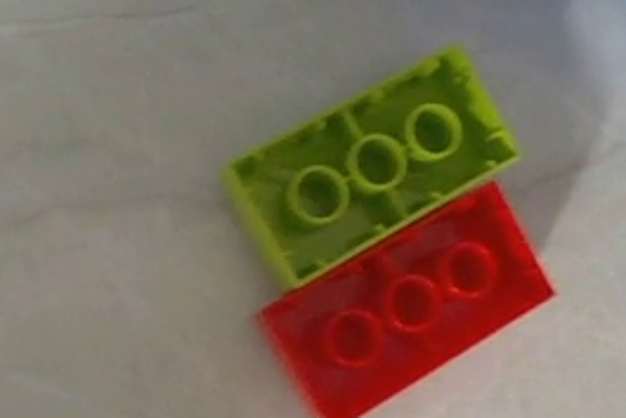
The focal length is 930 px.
### Can I get the width of the lime green brick at 412,142?
Best guess: 32 mm.

### Longest visible extent of the lime green brick at 412,142?
Roughly 66 mm.

### Need to know how long the red lego at 428,294 is before moving on.
It comes to about 65 mm.

### How far off is the lime green brick at 412,142 from whoever took this picture?
217 mm from the camera.

